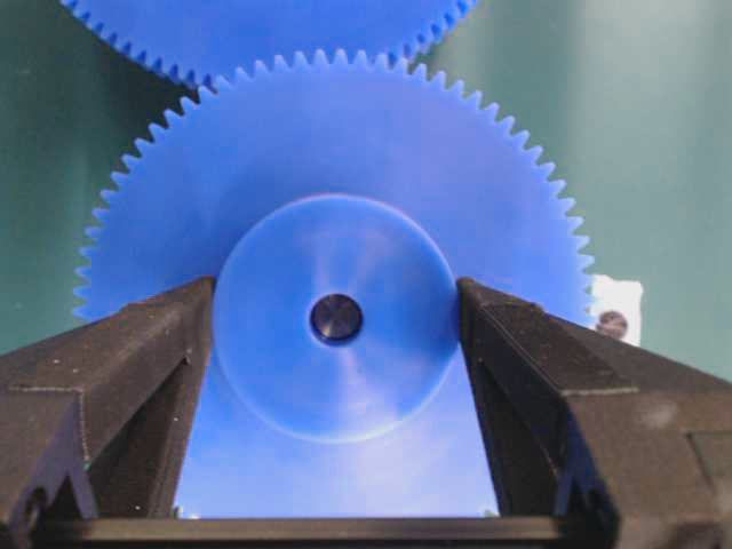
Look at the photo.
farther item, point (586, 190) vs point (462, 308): Point (586, 190)
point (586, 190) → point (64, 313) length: 19.3 centimeters
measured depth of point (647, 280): 26.0 centimeters
